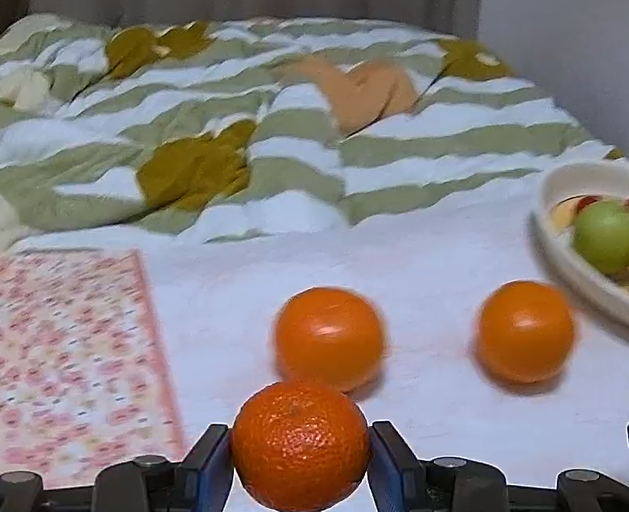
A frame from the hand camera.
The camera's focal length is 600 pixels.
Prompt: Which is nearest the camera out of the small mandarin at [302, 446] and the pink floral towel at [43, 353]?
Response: The small mandarin is the nearer one.

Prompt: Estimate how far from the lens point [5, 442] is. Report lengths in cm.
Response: That's 26.5 centimeters.

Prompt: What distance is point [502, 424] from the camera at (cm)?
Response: About 30.3 centimeters.

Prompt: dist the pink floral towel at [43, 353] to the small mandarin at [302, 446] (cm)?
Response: Straight line: 23.3 centimeters.

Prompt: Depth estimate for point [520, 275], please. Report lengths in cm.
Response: Roughly 40.0 centimeters from the viewpoint.

